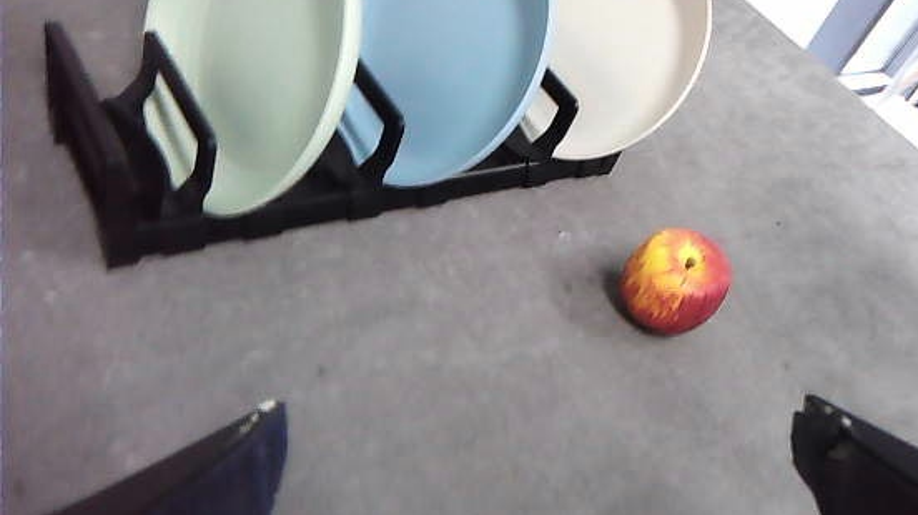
The distance separating the apple at column 677, row 274 from the fingertips is 15.5 inches.
From the look of it, the rack at column 145, row 216 is 16.9 inches from the camera.
In this image, the rack at column 145, row 216 sits on the gripper's left.
